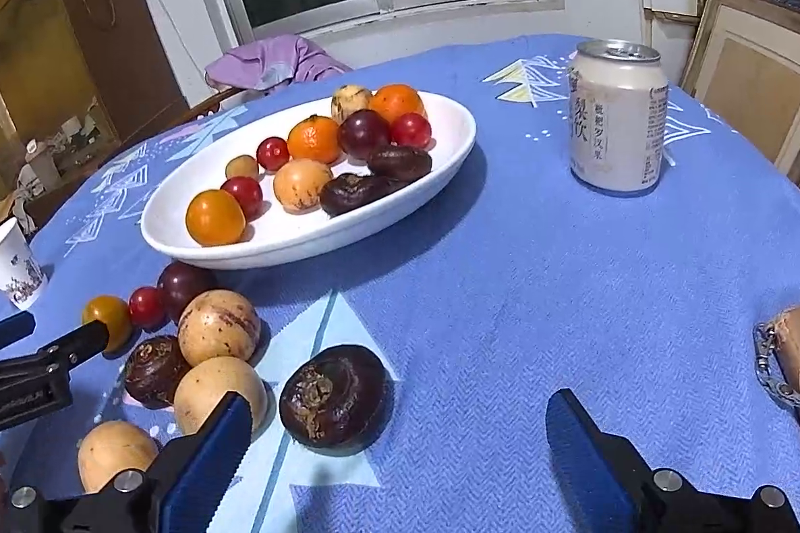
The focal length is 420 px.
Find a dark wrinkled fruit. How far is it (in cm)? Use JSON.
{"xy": [336, 397], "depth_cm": 15.3}
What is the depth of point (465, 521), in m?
0.126
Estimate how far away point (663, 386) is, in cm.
14.2
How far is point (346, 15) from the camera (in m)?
1.239
